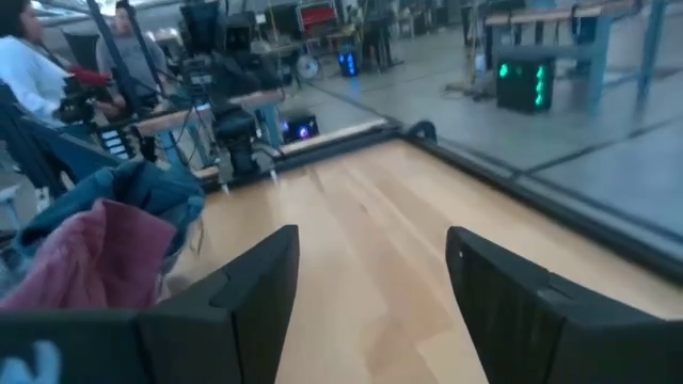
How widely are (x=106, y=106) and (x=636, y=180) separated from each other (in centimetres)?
318.1

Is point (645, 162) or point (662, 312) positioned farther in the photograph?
point (645, 162)

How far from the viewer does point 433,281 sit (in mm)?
398

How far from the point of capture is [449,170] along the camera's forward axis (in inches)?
25.58

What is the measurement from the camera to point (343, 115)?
4.647 meters

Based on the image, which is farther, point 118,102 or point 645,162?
point 645,162

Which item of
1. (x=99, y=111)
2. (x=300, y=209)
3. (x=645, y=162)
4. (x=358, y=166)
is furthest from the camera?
(x=645, y=162)

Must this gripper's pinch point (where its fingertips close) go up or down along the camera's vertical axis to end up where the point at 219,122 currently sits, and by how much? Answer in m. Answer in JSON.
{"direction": "up", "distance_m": 0.163}

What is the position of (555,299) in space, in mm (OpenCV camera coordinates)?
(40, 20, 64)

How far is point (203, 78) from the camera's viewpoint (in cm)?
52.4

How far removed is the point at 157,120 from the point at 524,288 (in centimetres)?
217.6

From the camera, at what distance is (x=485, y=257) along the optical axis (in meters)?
0.085

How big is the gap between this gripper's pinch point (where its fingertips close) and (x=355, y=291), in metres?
0.313

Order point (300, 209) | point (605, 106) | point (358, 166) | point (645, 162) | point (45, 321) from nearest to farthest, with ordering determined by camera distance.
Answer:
point (45, 321) → point (300, 209) → point (358, 166) → point (645, 162) → point (605, 106)

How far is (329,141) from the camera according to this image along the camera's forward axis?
88.1 centimetres

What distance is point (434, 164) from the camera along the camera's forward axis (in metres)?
0.683

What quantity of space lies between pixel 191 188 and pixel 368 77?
5841mm

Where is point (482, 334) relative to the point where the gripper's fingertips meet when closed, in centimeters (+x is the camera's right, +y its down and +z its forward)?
(2.5, 1.7, -2.3)

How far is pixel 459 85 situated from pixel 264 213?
4.799 m

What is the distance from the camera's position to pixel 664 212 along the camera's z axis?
5.906 ft

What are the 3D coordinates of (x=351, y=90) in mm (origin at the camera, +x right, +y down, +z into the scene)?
(188, -1646, 5587)

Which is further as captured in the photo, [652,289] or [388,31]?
[388,31]

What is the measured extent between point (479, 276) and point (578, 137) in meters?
3.379

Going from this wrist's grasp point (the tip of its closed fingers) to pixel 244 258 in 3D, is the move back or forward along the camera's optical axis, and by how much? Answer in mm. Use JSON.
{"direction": "back", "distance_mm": 28}

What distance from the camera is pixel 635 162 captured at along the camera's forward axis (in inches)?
90.57

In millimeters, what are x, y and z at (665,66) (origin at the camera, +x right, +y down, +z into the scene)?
(3607, -1394, 3821)

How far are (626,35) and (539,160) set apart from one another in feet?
6.947
